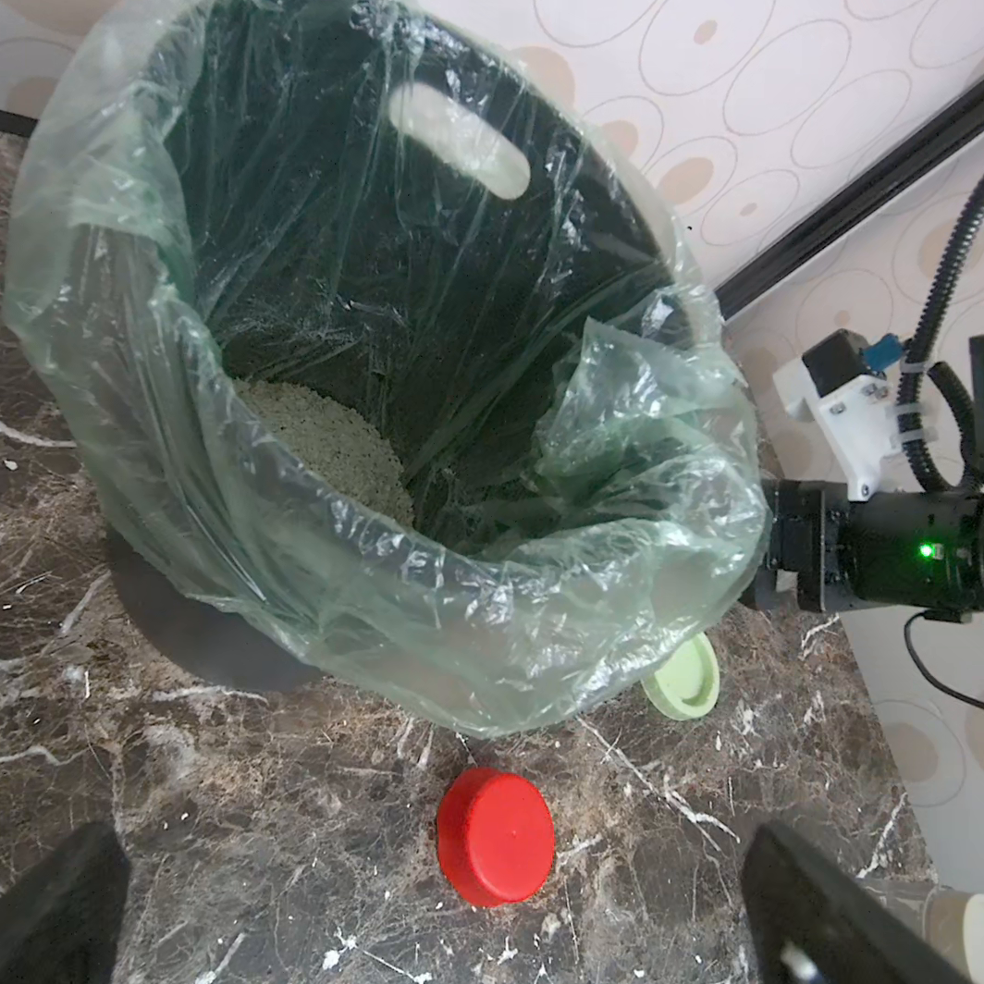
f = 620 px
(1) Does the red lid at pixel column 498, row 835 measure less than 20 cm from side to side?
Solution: Yes.
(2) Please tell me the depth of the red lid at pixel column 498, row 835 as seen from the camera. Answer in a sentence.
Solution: The picture puts the red lid at pixel column 498, row 835 at a depth of 36.2 cm.
